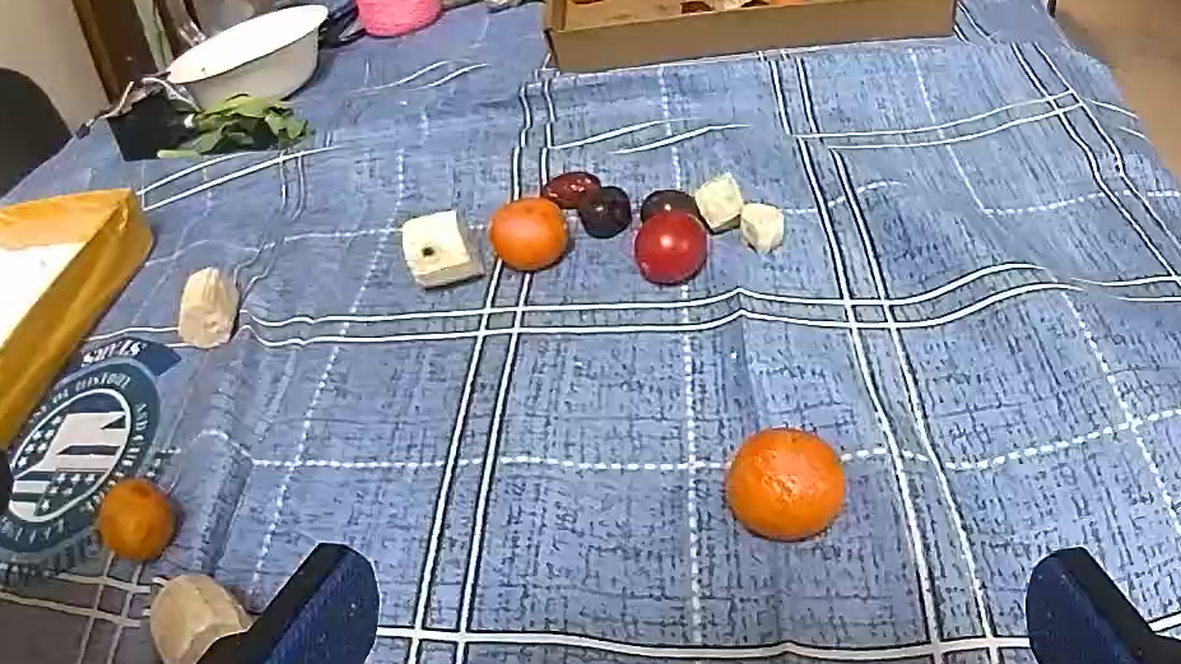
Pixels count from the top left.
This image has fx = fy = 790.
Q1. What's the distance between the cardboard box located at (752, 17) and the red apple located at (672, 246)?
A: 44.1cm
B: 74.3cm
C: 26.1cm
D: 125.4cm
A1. C

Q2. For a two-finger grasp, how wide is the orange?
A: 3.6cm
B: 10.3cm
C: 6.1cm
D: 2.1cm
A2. A

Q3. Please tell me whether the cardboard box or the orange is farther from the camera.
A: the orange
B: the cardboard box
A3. B

